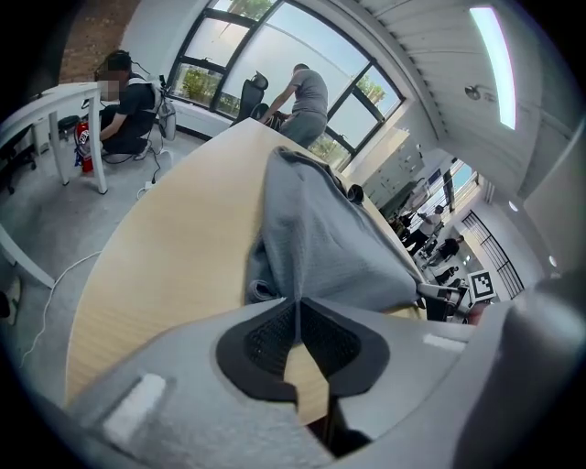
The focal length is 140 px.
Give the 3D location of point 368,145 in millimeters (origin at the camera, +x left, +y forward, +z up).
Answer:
(-1342, 2119, 1593)

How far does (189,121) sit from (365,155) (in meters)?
2.882

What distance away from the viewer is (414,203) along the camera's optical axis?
2539 millimetres

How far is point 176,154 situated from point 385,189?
314.5 centimetres

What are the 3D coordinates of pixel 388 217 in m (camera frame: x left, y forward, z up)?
(-2.230, 2.930, 0.340)

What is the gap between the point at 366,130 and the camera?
2.040m

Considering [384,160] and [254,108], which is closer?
[254,108]

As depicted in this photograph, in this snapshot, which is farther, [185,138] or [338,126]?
[338,126]

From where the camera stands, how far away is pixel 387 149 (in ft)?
5.715

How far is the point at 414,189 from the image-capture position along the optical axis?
2.477 metres

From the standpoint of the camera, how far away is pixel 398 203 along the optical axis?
2.669 meters

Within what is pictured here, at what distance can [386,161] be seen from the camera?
177.7cm

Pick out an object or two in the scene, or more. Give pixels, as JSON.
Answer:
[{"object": "grey cloth", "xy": [321, 247]}]

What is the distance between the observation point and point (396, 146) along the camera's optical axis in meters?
1.621

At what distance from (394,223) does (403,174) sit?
5.252 ft

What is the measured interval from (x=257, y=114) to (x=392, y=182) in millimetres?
2333

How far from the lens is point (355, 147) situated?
7.485 ft
